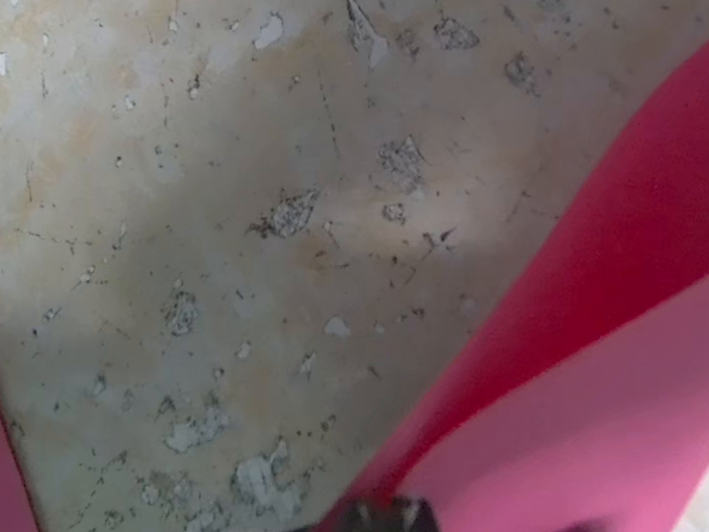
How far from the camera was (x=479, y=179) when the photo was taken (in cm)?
15.9

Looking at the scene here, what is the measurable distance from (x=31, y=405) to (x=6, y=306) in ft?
0.119

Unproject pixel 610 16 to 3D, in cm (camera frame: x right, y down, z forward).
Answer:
(5.4, -4.9, 13.5)

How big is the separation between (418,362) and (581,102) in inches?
2.96

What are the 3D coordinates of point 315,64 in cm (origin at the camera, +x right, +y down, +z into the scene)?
(-1.0, -4.9, 17.0)

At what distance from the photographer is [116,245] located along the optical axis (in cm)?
22.4

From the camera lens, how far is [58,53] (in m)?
0.212

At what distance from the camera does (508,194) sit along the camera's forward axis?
15.8 cm

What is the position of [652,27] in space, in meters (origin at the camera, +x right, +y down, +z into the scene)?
(0.061, -0.046, 0.132)

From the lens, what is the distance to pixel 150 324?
227 millimetres

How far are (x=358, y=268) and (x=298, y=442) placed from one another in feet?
0.188

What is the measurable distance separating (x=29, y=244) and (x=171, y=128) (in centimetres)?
8.2

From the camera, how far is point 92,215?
22.5 cm

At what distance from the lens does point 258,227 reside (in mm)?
195

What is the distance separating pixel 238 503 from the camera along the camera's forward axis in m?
0.230

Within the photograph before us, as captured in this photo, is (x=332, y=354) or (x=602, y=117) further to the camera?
(x=332, y=354)

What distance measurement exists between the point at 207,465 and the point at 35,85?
129 millimetres

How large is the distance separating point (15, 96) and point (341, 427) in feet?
0.489

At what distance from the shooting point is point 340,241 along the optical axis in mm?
183
